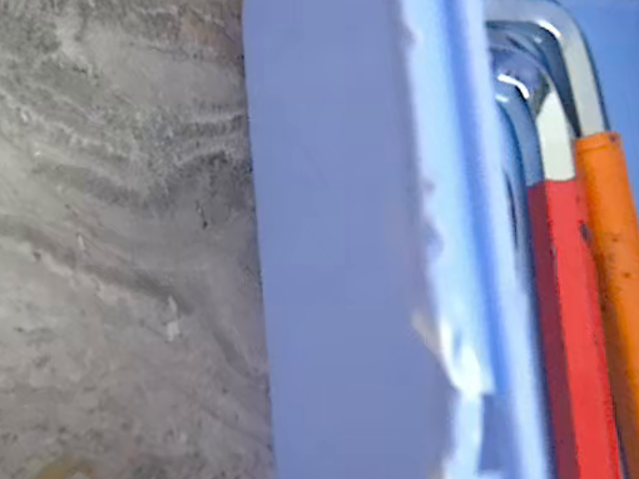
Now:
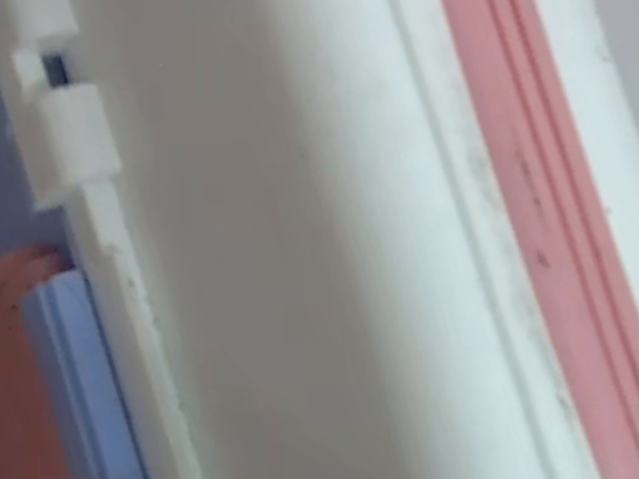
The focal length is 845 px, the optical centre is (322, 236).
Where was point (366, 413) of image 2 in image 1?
out of view
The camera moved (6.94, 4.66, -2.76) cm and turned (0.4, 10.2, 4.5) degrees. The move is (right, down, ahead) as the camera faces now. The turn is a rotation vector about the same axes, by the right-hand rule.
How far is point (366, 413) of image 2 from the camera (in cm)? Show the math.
In image 1: out of view, so can't triangulate
Depth by eye: about 8.7 cm
